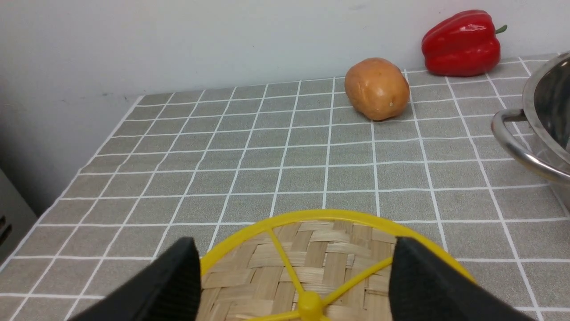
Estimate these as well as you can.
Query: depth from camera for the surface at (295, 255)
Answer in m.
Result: about 0.278 m
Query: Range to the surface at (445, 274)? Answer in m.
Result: about 0.092 m
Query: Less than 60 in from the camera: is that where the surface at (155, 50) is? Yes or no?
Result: yes
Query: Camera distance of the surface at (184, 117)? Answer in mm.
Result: about 567 mm
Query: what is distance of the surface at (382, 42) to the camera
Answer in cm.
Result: about 55.8 cm
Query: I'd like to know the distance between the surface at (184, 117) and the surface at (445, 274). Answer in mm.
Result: about 517 mm
